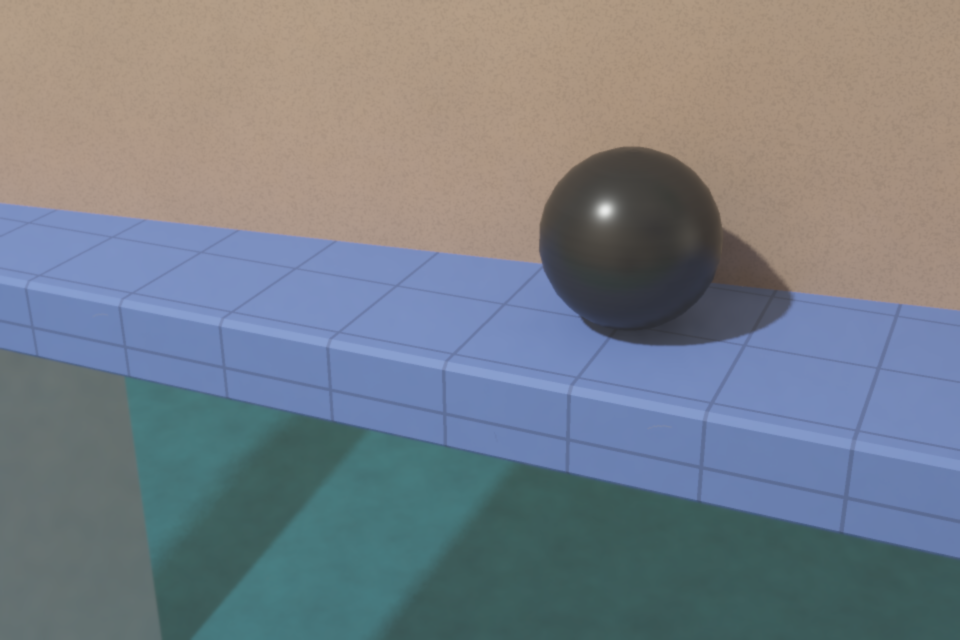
closest to lens, the spot at pixel (755,591) or the ball near (630,238) ... the ball near (630,238)
viewer distance to the spot at pixel (840,222) ... 0.41 m
the spot at pixel (64,201) → the ball near (630,238) length ... 0.25 m
